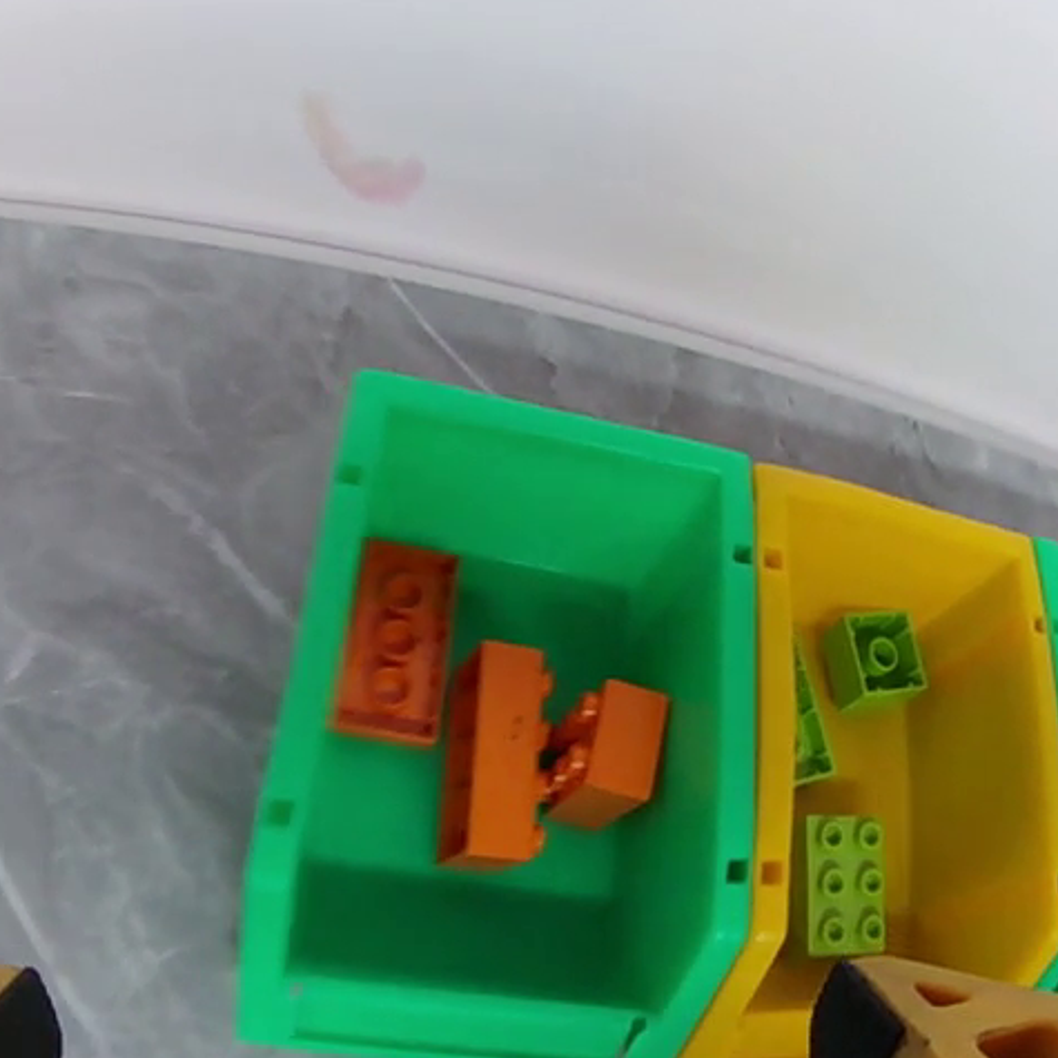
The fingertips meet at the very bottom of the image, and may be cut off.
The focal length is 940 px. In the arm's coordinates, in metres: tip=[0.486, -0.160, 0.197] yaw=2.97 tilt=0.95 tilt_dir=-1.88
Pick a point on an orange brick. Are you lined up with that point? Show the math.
Orange brick: pixel (397, 651)
Going straight down, the gripper lands at: (340, 1004)
Gap right in the image ≈ 0.019 m
Gap up in the image ≈ 0.110 m
Image right, in the arm's axes = (cos(yaw), sin(yaw)) = (cos(2.97), sin(2.97)) = (-0.985, 0.171)
Image up, in the arm's axes = (-sin(yaw), cos(yaw)) = (-0.171, -0.985)
Move = gap right × image right + gap up × image up = 0.019 × (-0.985, 0.171) + 0.110 × (-0.171, -0.985) = (-0.038, -0.105) m
New position = tip + move = (0.486, -0.160) + (-0.038, -0.105) = (0.448, -0.265) m
Distance to move = √((-0.038)² + (-0.105)²) = 0.112 m
Lined up (within 0.02 m)? 0.112 ≥ 0.02, so no
